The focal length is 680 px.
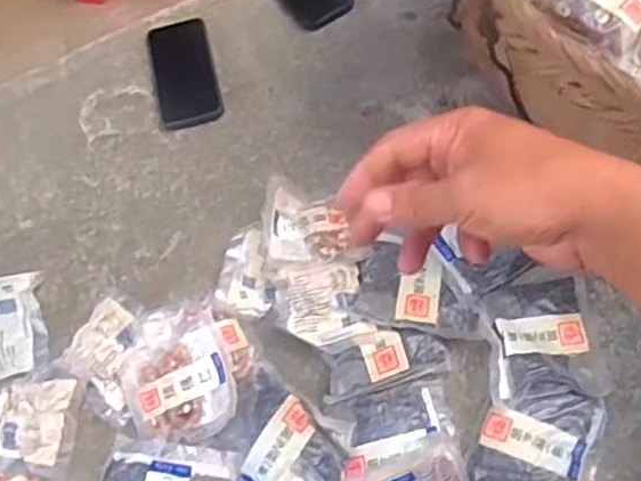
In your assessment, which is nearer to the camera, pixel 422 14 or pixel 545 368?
pixel 545 368

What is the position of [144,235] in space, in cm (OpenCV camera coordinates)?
(-20.2, -0.5, 83.0)

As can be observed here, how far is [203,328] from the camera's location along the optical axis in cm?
74.3

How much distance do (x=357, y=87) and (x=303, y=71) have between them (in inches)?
2.91

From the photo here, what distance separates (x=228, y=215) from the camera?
824 millimetres

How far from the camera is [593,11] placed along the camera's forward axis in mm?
701

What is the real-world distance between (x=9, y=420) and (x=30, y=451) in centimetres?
4.1

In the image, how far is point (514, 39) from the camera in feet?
1.830

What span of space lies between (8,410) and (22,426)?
0.076 ft

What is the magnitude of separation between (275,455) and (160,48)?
54.4 cm

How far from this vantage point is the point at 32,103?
0.928 m

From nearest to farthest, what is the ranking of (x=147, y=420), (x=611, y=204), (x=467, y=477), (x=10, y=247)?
(x=611, y=204)
(x=467, y=477)
(x=147, y=420)
(x=10, y=247)

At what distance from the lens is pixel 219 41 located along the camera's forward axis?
91.7 centimetres

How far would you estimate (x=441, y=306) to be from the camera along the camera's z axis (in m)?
0.712

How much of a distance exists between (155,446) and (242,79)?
458 mm

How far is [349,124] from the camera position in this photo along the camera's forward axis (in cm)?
84.6

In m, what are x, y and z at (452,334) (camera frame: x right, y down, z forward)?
(0.140, 0.099, 0.702)

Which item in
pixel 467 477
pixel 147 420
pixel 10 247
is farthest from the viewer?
pixel 10 247

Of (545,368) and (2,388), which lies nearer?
(545,368)

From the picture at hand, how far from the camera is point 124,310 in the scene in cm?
78.5

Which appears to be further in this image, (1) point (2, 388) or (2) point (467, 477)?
(1) point (2, 388)

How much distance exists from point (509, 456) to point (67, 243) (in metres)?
0.553

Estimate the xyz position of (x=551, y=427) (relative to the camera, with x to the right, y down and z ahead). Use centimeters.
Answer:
(23.7, 19.2, 66.7)
